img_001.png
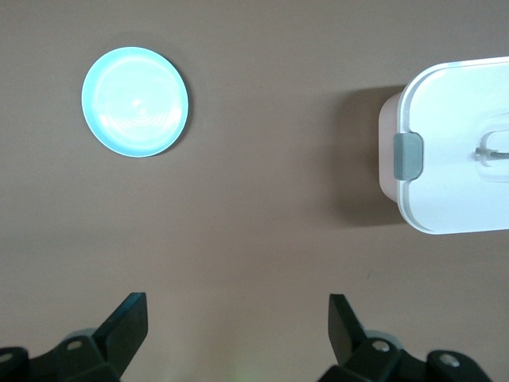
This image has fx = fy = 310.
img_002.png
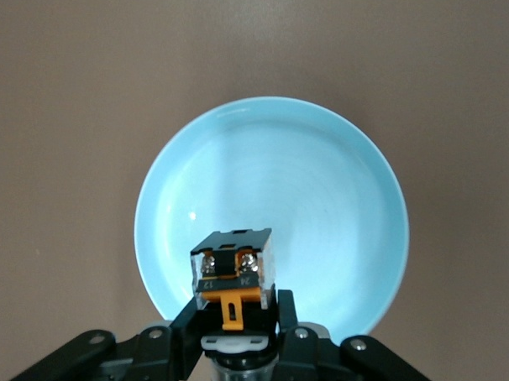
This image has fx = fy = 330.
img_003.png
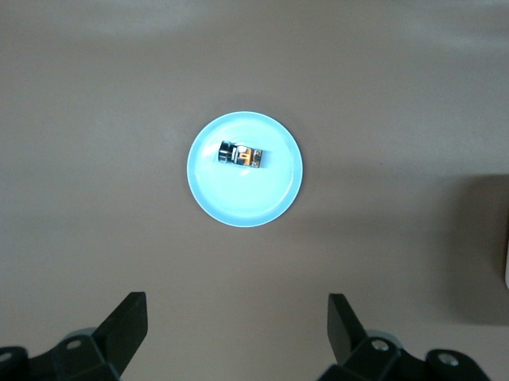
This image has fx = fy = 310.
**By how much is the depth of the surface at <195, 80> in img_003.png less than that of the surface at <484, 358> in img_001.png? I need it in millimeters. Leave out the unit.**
161

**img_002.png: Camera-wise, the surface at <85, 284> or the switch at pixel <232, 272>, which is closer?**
switch at pixel <232, 272>

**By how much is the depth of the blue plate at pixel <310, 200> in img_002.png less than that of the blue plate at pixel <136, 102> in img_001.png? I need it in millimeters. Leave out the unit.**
311

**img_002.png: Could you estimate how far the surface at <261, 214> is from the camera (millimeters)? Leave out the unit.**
236

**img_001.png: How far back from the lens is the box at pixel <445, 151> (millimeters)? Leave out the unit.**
421

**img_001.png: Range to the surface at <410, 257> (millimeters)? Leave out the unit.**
613

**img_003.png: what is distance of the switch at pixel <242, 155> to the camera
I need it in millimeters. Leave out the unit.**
477

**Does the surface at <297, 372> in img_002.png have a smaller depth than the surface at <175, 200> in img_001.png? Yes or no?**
Yes

